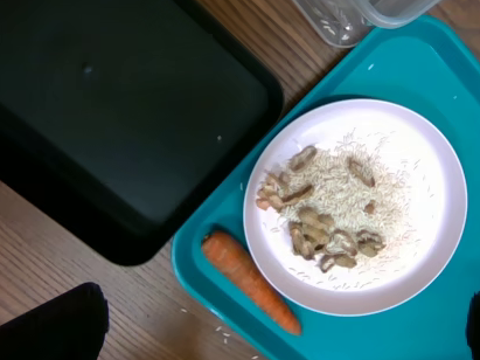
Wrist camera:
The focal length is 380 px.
The span of the white bowl from edge to edge is 0.187 metres.
The white bowl has a depth from the camera of 0.340 metres.
